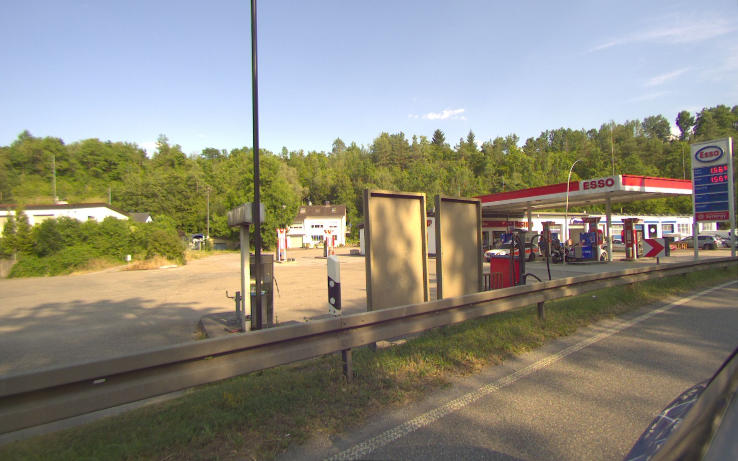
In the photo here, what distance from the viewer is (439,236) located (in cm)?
624

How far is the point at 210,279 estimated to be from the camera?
18.9 m

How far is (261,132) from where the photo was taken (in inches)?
174

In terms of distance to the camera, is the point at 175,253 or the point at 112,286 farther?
the point at 175,253

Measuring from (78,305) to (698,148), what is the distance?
1216 inches

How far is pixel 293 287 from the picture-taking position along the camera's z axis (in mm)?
15507

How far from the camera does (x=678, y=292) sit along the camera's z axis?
352 inches

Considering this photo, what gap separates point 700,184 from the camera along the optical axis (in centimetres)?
2208

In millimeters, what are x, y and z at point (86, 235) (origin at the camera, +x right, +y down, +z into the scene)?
(-29042, 941, 39889)

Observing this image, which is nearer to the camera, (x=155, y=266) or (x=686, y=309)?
(x=686, y=309)

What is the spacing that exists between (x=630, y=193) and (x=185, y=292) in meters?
29.1

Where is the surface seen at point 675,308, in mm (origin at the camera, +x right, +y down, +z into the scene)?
(5986, 1519, 7341)

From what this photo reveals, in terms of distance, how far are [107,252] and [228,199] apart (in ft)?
98.1

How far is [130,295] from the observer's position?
14.0m

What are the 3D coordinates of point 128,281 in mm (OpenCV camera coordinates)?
(-11989, 2685, 19444)

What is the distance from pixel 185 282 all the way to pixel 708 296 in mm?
18901

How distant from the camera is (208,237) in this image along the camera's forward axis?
5883 centimetres

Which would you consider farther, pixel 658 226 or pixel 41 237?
pixel 658 226

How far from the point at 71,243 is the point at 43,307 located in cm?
3380

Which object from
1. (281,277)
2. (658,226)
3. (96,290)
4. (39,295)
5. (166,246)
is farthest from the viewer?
(658,226)

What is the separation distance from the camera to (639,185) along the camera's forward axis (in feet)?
77.9

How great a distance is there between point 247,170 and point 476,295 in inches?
2398

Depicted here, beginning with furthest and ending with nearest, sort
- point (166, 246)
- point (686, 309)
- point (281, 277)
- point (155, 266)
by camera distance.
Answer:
1. point (166, 246)
2. point (155, 266)
3. point (281, 277)
4. point (686, 309)
